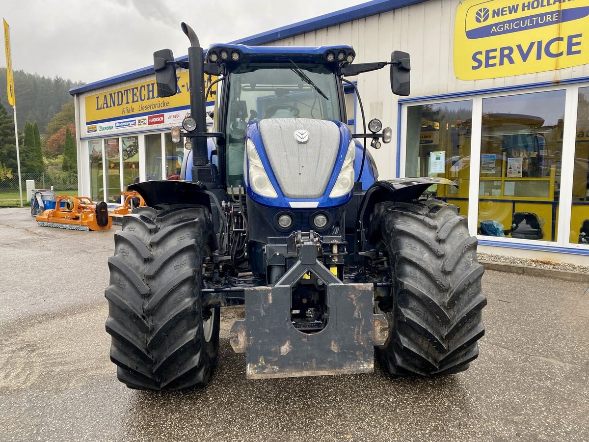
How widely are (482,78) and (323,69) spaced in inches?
167

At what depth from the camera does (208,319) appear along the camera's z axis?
10.0ft

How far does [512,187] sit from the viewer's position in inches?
276

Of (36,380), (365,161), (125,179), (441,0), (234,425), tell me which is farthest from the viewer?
(125,179)

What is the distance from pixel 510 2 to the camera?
6.35m

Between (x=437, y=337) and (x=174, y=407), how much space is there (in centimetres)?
168

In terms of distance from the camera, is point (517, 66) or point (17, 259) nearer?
point (517, 66)

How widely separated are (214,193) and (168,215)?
33.4 inches

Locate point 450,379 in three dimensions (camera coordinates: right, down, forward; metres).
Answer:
(1.10, 1.11, 2.93)

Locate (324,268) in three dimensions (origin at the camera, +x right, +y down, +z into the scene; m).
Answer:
(0.17, 0.26, 2.33)

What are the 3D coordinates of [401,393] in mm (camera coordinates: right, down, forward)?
(705, 1136, 2752)

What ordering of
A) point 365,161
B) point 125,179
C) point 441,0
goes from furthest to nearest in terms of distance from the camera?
point 125,179 → point 441,0 → point 365,161

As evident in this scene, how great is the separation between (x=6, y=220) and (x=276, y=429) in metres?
15.7

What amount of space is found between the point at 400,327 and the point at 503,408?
32.7 inches

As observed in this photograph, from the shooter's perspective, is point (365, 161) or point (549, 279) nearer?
point (365, 161)

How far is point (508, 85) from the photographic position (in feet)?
21.3

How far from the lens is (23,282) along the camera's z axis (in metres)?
5.91

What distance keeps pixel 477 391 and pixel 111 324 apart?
2.38 m

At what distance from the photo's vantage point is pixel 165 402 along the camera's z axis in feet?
8.79

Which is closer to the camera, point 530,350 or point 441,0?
point 530,350

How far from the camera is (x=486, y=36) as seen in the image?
660 cm

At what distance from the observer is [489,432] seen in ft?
7.70

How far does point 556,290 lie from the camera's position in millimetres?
5301
